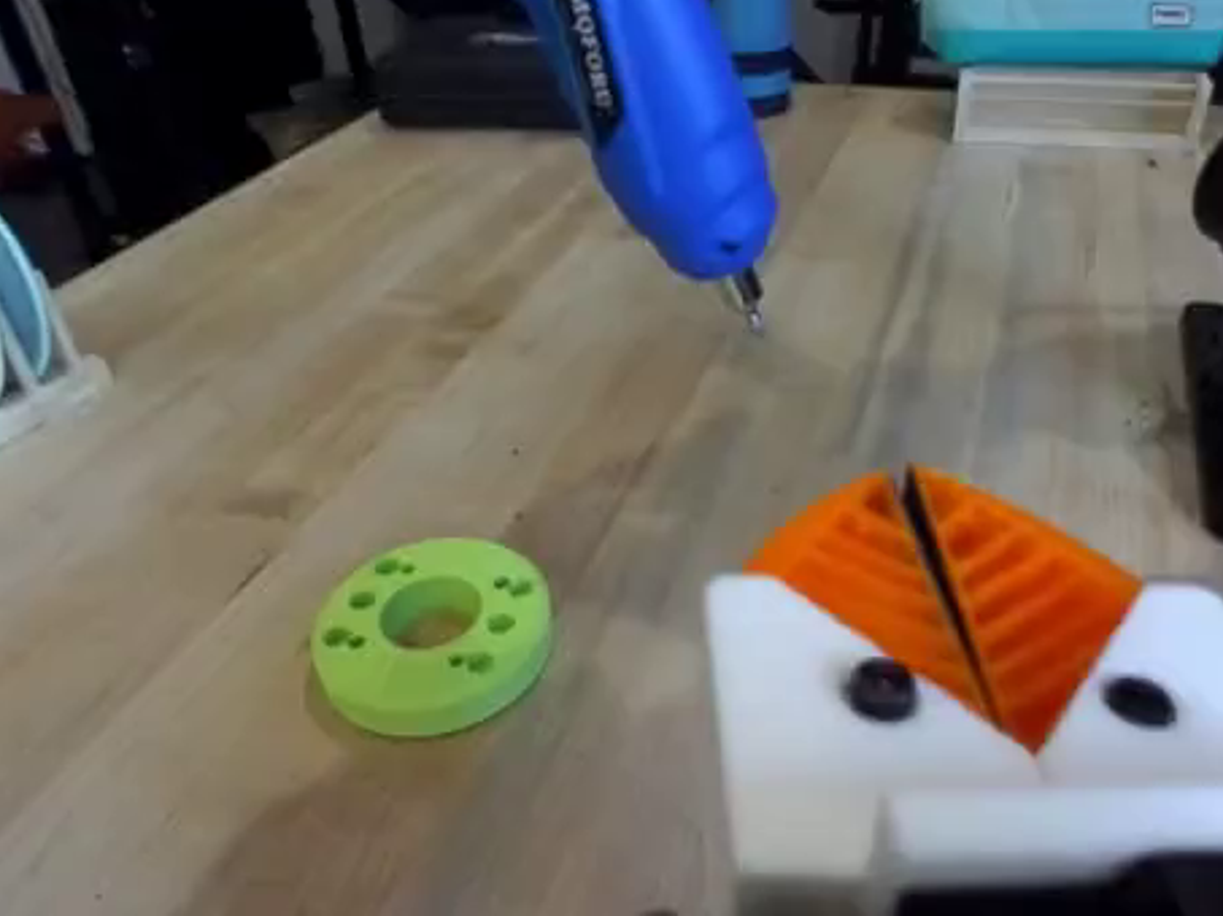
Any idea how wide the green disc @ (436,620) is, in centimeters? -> 8cm
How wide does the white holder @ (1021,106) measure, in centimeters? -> 6cm
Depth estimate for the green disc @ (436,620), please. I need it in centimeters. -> 39cm
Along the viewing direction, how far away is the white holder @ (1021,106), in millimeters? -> 782mm
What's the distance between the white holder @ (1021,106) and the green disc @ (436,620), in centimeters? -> 64cm
